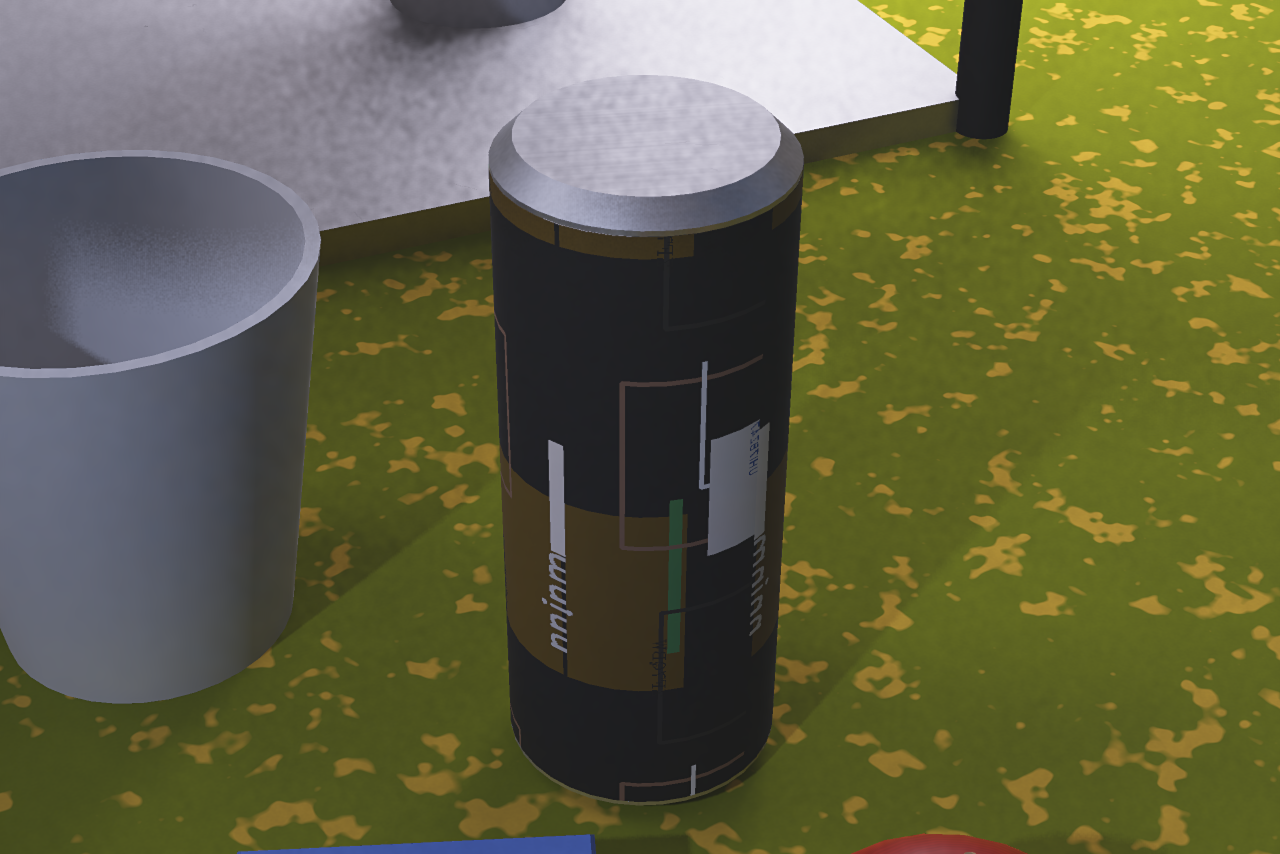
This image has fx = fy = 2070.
The camera sees the cup at <160, 444> at a depth of 381 millimetres.
The can at <643, 427> has a depth from the camera of 347 millimetres.
The 3D distance between the cup at <160, 444> and the surface at <319, 2> comes to 347 millimetres.
The distance between the lens and the surface at <254, 290> is 438 millimetres.
The distance separating the surface at <603, 270> and the can at <643, 427> is roughly 31 millimetres.
distance from the surface at <198, 499> to the surface at <254, 290> is roughly 60 millimetres
Judging by eye, the surface at <630, 620> is 371 millimetres from the camera.
The surface at <41, 115> lies at a distance from the surface at <386, 779> of about 301 millimetres.
